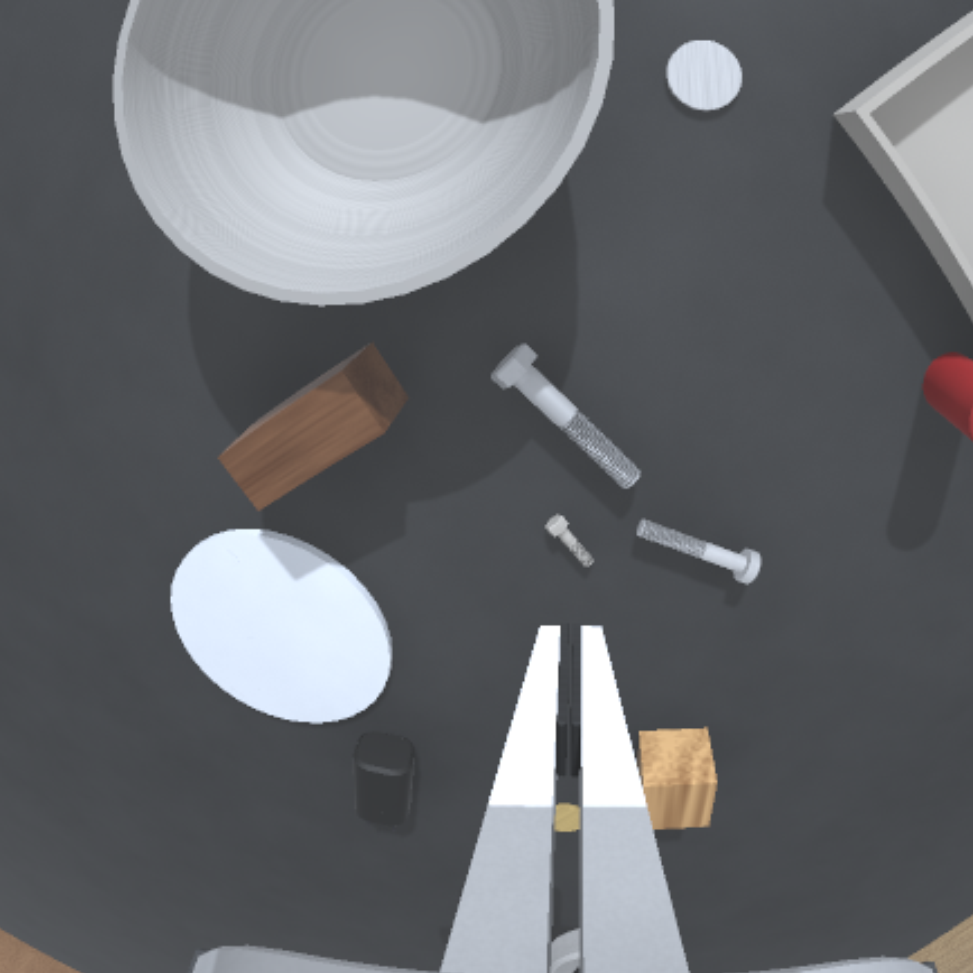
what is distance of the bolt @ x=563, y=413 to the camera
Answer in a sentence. The distance from the camera to the bolt @ x=563, y=413 is 7.4 inches.
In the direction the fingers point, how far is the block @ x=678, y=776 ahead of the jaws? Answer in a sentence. Along the gripper's pointing direction, the block @ x=678, y=776 lies ahead of the fingertips by 2.8 inches.
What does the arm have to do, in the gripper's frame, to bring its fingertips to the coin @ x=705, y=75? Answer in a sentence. The end effector reaches the coin @ x=705, y=75 with its fingertips after moving 1.4 inches right, 4.6 inches up and 3.3 inches forward.
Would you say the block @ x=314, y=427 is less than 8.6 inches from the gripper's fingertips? yes
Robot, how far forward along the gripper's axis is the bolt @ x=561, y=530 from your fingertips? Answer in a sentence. Along where the gripper points, the separation between its tips and the bolt @ x=561, y=530 is 3.4 inches.
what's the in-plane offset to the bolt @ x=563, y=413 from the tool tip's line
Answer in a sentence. For a straight-on approach to the bolt @ x=563, y=413, shift the end effector 0.1 inches left and 0.8 inches up.
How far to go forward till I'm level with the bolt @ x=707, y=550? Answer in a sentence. In the pointing direction, the distance still to close between the jaws and the bolt @ x=707, y=550 is 3.3 inches.
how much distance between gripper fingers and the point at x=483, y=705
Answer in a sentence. Measured from the fingertips, the point at x=483, y=705 is 5.9 inches away.
